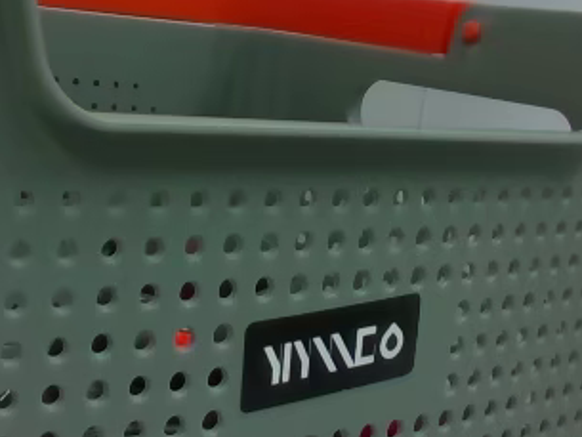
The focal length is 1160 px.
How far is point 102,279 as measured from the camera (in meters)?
0.23

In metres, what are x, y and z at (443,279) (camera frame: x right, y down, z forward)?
(0.039, 0.016, 0.305)

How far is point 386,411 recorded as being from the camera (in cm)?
30.1

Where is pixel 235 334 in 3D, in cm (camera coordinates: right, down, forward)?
(-1.2, 2.6, 26.0)

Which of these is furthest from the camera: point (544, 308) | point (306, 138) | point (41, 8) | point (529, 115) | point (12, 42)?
point (529, 115)

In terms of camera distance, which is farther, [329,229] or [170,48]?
[170,48]

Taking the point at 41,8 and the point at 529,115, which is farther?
the point at 529,115

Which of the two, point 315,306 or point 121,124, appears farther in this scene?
point 315,306

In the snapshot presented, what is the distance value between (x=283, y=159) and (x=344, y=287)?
0.04 meters

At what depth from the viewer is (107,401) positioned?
243 mm

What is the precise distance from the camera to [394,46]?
0.51 m

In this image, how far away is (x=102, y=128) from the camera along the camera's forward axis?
219 mm

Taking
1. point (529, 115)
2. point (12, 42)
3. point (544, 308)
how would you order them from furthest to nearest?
point (529, 115) → point (544, 308) → point (12, 42)

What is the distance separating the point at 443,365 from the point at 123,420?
101mm

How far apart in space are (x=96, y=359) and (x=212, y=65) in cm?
32.7

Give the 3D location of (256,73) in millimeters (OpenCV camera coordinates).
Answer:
(-16, -69, 551)

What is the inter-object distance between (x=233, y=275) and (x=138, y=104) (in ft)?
0.94

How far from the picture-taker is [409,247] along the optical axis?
292 mm

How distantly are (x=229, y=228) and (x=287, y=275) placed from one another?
0.02 meters

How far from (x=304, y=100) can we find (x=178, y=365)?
0.30 metres

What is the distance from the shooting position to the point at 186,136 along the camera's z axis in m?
0.23

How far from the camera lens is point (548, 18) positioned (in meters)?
0.45

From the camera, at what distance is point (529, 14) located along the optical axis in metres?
0.46
